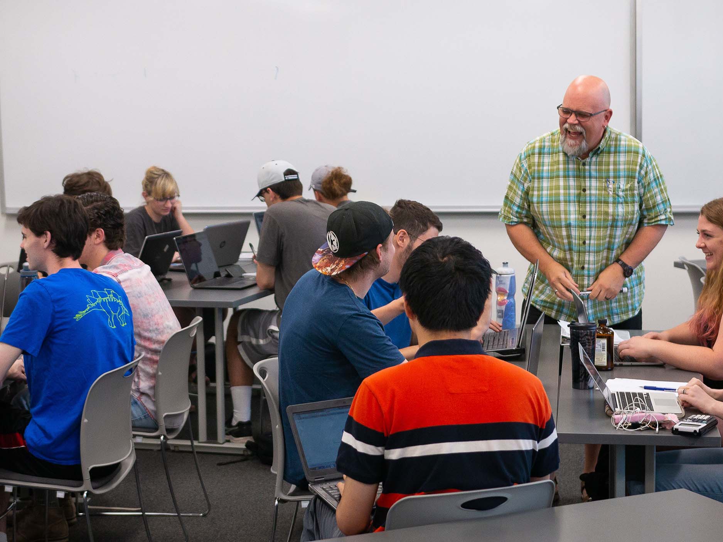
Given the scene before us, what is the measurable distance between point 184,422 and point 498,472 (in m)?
2.11

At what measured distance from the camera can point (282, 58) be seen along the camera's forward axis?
5.47 metres

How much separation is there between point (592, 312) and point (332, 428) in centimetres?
153

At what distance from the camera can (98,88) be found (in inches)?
227

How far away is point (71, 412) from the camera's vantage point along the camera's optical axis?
2.45 meters

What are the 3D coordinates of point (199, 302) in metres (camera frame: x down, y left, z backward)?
(0.15, 0.77, -3.80)

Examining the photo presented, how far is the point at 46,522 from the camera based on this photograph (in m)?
2.85

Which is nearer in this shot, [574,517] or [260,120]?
[574,517]

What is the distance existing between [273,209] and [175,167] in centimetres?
203

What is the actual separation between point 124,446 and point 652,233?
2060 mm

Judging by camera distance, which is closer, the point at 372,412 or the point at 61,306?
the point at 372,412

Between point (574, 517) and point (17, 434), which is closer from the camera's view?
point (574, 517)

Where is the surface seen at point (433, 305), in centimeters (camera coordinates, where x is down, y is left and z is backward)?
(6, -13, -146)

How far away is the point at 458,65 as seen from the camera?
17.1ft

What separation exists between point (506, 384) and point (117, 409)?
4.92 feet

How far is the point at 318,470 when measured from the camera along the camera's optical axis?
1.94 m

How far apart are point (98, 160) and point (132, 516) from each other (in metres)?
3.28

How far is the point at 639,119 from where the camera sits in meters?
5.00

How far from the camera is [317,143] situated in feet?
18.0

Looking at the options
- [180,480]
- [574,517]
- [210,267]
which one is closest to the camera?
[574,517]

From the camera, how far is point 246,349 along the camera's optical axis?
406cm

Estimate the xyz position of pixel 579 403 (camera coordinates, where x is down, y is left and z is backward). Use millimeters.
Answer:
(358, -590, -2149)

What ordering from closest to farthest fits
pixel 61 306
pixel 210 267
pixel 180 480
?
pixel 61 306 < pixel 180 480 < pixel 210 267
